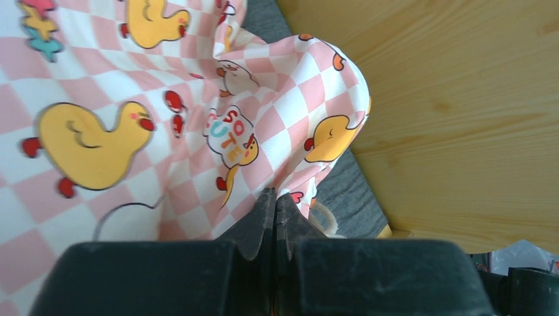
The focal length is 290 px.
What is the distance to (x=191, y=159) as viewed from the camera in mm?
150

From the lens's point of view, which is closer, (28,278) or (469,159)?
(28,278)

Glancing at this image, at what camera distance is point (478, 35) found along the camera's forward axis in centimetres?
16.8

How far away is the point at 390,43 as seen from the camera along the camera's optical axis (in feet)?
0.691

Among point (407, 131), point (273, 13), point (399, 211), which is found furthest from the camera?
point (399, 211)

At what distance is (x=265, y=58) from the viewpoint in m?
0.157

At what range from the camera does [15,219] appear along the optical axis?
101mm

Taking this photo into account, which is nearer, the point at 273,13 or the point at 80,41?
the point at 80,41

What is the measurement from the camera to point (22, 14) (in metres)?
0.118

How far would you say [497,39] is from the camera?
16.2 centimetres

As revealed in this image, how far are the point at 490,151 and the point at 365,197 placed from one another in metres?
0.122

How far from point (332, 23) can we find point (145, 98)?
17.2 cm

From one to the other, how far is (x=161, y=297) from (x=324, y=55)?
145 mm

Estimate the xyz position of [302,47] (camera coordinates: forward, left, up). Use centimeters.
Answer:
(15.3, -1.3, 6.0)

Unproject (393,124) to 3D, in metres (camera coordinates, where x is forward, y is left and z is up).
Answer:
(0.245, -0.099, 0.031)

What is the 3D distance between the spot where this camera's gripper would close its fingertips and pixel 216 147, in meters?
0.040

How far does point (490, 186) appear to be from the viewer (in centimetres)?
20.9

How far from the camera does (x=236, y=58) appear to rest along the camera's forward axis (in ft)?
0.529

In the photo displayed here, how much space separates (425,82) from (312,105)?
0.363 ft

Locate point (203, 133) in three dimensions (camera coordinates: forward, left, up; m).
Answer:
(0.158, 0.042, 0.014)

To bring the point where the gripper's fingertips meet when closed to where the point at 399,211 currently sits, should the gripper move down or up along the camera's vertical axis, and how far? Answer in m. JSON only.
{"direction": "down", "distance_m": 0.036}

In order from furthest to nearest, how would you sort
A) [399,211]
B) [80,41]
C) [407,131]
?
[399,211], [407,131], [80,41]

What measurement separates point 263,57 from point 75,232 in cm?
12.0

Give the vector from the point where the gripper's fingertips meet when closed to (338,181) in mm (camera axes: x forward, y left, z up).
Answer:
(132, -61, -3)

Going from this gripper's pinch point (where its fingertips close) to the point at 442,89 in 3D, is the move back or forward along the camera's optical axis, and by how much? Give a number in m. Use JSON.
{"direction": "forward", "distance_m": 0.050}

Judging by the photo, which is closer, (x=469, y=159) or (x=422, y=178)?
(x=469, y=159)

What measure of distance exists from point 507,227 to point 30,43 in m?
0.310
